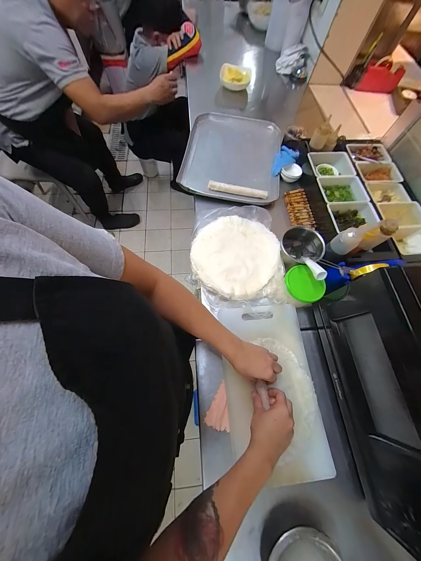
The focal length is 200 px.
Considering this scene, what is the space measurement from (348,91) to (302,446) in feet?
4.886

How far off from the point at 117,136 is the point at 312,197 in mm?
2051

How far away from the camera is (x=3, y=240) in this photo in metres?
0.137

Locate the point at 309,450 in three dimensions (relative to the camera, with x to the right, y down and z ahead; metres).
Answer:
(0.211, 0.363, 0.425)

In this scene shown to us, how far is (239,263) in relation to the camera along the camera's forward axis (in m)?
0.562

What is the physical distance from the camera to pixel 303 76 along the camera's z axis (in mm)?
955

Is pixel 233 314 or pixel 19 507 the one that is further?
pixel 233 314

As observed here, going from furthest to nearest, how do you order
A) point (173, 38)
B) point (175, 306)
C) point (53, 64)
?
point (173, 38) → point (53, 64) → point (175, 306)

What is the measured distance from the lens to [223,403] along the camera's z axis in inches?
18.13

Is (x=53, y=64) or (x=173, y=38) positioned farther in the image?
(x=173, y=38)

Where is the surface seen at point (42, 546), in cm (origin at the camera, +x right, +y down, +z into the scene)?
(-9.9, 15.7, 11.7)

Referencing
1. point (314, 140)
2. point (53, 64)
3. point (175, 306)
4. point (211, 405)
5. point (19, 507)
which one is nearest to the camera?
point (19, 507)

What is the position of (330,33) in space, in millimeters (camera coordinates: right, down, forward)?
(485, -1003, 805)

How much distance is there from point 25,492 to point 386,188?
0.975 m

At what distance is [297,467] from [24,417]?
513mm

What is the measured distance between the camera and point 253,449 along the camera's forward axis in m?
0.343

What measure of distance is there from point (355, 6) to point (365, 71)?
0.255m

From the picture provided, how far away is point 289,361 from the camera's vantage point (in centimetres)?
48.6

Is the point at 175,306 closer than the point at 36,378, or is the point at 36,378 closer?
the point at 36,378

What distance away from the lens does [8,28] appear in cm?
70.8

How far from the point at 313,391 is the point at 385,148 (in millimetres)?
846

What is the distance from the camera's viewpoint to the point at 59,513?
0.124m

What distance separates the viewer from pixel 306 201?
0.682m
